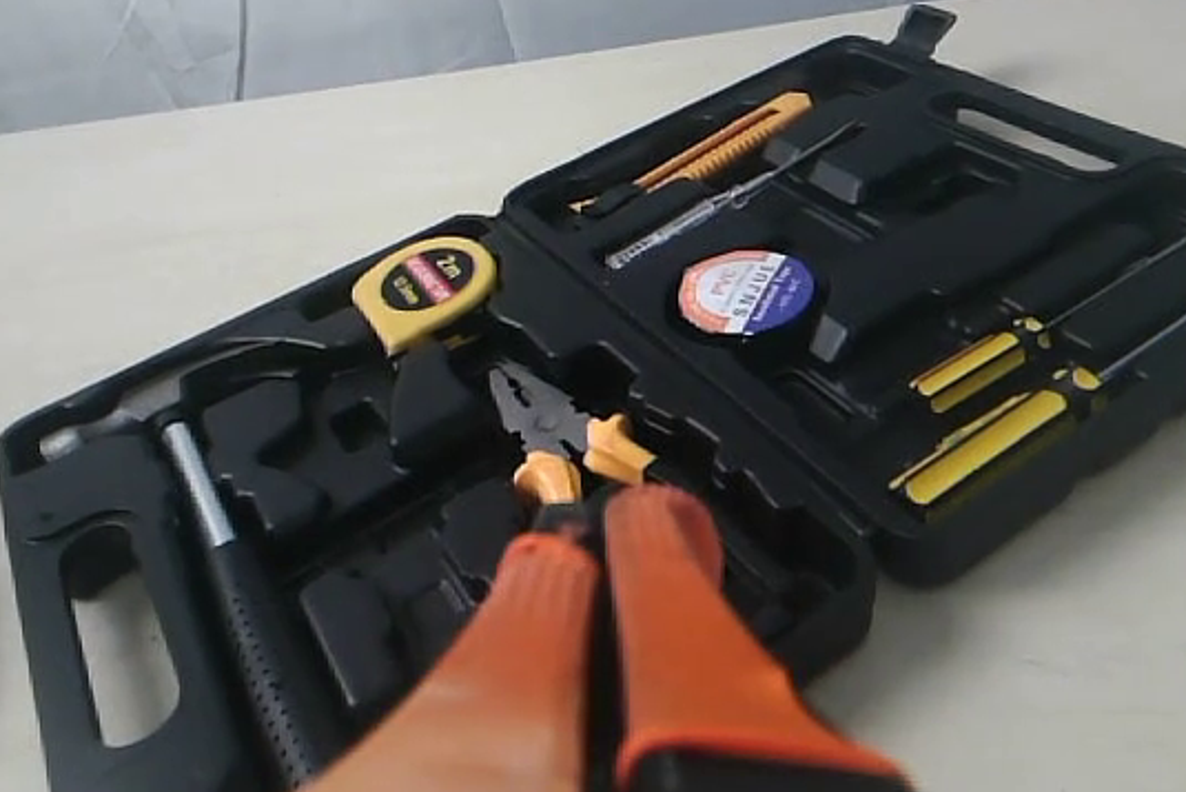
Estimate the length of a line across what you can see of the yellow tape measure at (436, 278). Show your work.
Physical span: about 5.6 cm
Opposite edges: (369, 319), (487, 248)
Span in pixels = sqrt((487 - 369)^2 + (319 - 248)^2) = 138 px
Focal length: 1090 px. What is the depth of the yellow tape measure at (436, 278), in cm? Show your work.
Depth = focal length * physical span / span in pixels = 1090 * 5.6 / 138 = 44.2 cm
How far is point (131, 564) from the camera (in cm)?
38.9
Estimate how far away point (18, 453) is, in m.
0.422
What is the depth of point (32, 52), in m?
0.844
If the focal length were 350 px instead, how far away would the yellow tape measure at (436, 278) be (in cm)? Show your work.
Depth = focal length * physical span / span in pixels = 350 * 5.6 / 138 = 14.2 cm
